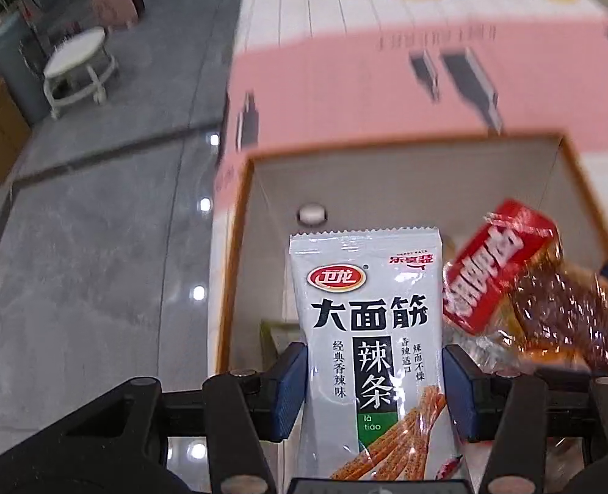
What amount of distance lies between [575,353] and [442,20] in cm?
53.8

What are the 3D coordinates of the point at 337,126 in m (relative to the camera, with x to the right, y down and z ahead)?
(0.032, -0.122, 0.452)

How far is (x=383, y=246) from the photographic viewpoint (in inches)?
5.90

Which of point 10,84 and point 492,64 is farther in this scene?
point 10,84

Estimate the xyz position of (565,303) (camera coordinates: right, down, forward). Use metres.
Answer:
(0.102, 0.023, 0.157)

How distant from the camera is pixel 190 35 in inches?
59.38

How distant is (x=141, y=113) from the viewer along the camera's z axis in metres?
1.261

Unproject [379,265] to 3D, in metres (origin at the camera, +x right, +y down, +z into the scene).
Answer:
(0.024, 0.006, 0.148)

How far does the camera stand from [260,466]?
69mm

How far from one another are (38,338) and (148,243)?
13.11 inches

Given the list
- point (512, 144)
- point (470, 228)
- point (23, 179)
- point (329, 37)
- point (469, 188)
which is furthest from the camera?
point (23, 179)

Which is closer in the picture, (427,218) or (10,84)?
(427,218)

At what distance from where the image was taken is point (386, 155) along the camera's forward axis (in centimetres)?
27.8

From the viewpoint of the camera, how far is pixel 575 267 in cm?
16.4

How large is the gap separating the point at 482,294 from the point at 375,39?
47.1cm

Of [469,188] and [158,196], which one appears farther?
[158,196]

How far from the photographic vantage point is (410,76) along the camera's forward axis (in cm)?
48.1

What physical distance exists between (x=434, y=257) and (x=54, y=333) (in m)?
0.947

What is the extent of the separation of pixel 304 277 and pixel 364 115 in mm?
342

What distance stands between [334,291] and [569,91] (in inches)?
17.16

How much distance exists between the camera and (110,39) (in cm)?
168.3

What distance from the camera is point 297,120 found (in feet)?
1.541

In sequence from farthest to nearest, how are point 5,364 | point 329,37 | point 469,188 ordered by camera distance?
point 5,364 > point 329,37 > point 469,188
